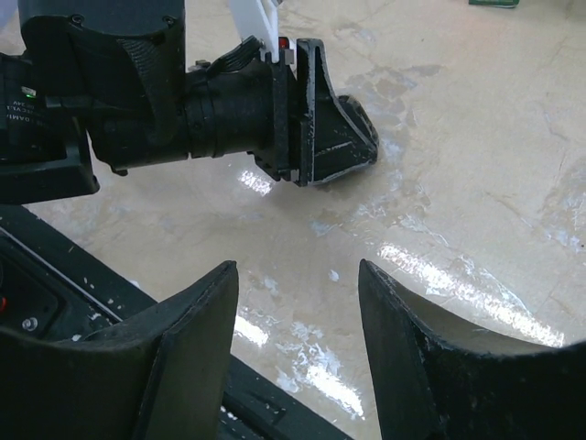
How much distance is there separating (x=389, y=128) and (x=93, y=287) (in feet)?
1.115

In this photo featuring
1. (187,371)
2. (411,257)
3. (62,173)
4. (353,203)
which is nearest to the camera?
(187,371)

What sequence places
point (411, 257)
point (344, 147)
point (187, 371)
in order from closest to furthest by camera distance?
point (187, 371)
point (344, 147)
point (411, 257)

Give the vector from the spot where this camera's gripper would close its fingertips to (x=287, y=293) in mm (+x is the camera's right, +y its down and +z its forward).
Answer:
(-10, 44, 178)

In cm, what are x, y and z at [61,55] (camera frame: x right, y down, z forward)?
(-10.9, -7.8, 16.2)

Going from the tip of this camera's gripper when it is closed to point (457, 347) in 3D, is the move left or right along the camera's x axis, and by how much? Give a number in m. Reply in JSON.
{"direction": "right", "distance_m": 0.027}

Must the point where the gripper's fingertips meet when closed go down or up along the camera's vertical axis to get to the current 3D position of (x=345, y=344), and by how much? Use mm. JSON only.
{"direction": "down", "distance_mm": 83}

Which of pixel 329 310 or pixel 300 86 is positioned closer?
pixel 300 86

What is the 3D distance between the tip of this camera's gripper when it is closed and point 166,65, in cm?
11.9

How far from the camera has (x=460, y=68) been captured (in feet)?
1.132

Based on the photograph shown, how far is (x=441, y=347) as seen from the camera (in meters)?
0.061

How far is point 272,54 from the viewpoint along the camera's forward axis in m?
0.227

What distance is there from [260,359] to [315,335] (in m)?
0.054

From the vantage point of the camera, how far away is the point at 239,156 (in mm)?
373

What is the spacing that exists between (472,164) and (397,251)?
10.3 cm

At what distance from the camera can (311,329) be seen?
1.036ft

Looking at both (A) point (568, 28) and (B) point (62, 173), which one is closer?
(B) point (62, 173)

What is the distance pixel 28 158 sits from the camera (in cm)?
19.0

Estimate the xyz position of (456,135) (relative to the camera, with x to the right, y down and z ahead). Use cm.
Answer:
(14.4, -8.3, 33.0)

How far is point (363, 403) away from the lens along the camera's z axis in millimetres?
293

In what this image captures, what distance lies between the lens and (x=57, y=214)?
40.6 cm

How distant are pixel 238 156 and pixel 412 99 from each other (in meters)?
0.182

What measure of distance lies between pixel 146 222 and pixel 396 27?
1.089ft

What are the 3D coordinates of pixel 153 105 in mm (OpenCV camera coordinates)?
(-78, -64, 191)

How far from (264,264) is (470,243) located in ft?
0.600

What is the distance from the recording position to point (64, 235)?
39.7 cm

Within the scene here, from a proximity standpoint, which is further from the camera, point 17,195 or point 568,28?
point 568,28
